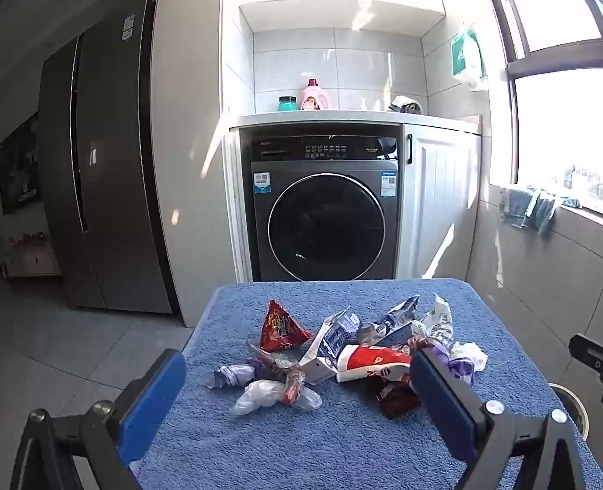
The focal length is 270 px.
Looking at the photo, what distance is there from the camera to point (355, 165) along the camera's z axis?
1.020m

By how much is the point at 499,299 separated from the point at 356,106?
1352 millimetres

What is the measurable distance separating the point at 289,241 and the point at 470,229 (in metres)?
0.862

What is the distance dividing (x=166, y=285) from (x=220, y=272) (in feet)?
1.166

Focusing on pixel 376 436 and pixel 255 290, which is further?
pixel 255 290

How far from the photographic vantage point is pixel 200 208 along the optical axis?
1.032m

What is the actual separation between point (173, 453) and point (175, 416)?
0.186ft

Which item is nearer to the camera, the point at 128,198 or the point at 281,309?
the point at 281,309

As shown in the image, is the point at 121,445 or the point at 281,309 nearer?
the point at 121,445

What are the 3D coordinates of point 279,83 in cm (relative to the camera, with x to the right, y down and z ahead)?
(-13.2, -103.6, 149.3)

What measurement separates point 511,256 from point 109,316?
2.093m

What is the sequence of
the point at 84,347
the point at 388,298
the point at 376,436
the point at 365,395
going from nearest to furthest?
the point at 376,436 < the point at 365,395 < the point at 388,298 < the point at 84,347

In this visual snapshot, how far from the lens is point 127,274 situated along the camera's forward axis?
1.206 meters

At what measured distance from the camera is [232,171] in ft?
3.404

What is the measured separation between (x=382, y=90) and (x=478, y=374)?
5.547 feet

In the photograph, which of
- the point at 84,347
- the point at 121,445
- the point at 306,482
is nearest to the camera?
the point at 121,445

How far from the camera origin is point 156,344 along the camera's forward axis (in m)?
1.107

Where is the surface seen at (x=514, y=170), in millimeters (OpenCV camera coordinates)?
(972, -372, 919)

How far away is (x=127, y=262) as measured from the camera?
1.182 meters

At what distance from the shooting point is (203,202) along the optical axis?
3.358 ft

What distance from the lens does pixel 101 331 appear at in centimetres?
116.0

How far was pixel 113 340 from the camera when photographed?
1.108 meters

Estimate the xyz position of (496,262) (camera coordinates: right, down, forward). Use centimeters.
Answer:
(84.2, 5.5, 94.2)
